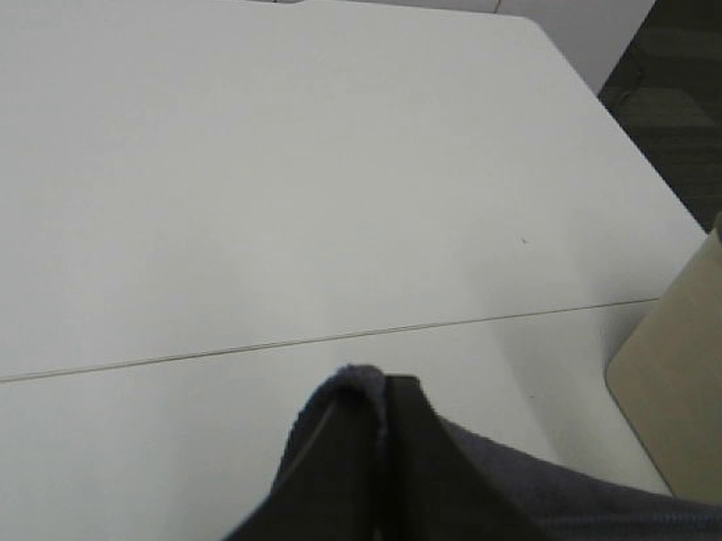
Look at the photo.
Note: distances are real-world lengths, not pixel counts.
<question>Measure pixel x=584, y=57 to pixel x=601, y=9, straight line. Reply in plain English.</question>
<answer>Roughly 11.4cm in a straight line.</answer>
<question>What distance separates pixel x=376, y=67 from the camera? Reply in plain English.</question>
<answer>Looks like 88.6cm.</answer>
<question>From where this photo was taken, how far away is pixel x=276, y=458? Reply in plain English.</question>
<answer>It's about 49.3cm away.</answer>
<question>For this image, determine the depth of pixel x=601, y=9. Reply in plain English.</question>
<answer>Depth: 130.7cm.</answer>
